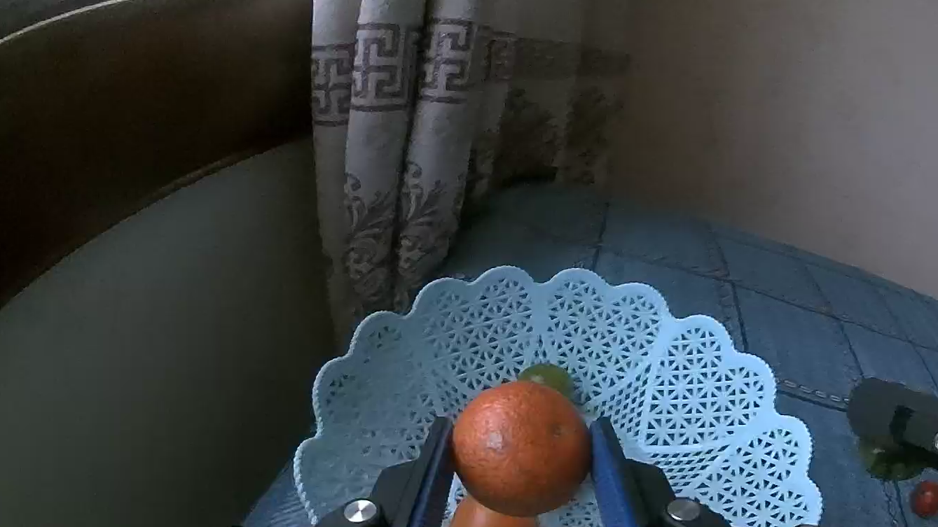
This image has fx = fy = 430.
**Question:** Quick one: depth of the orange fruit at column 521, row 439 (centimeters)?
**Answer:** approx. 10.4 centimeters

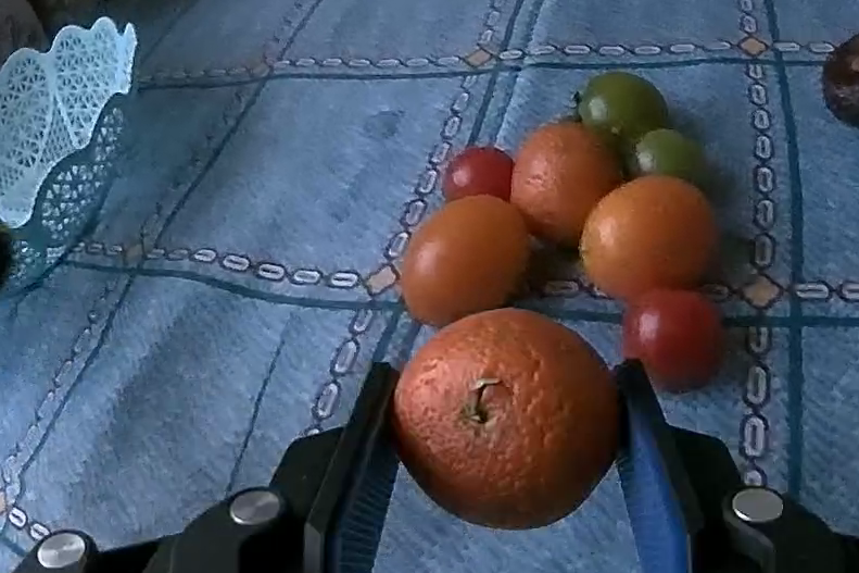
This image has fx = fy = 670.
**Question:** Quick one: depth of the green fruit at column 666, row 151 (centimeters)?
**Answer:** approx. 21.0 centimeters

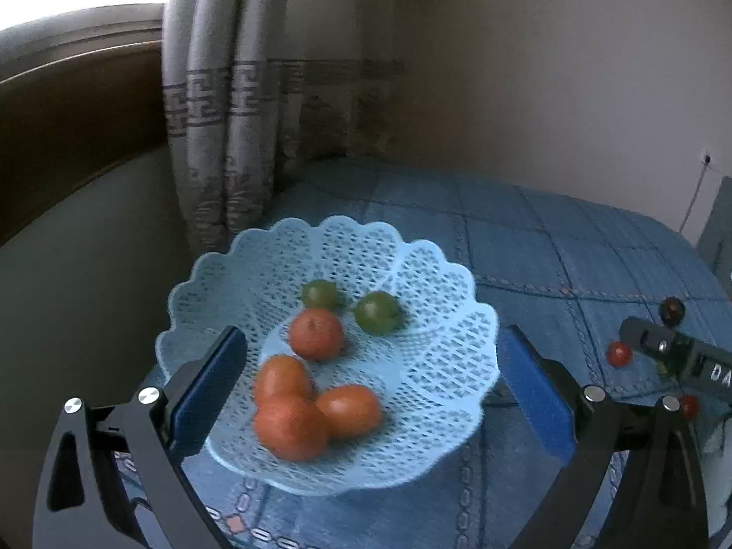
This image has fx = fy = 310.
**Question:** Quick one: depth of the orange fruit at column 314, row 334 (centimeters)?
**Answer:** approx. 19.6 centimeters

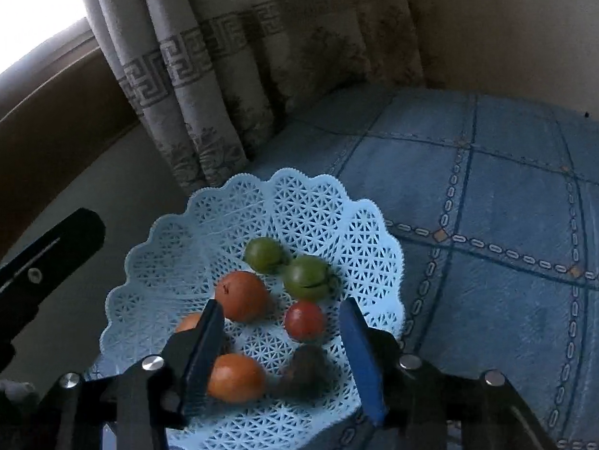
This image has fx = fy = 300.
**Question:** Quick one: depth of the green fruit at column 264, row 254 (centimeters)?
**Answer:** approx. 22.9 centimeters

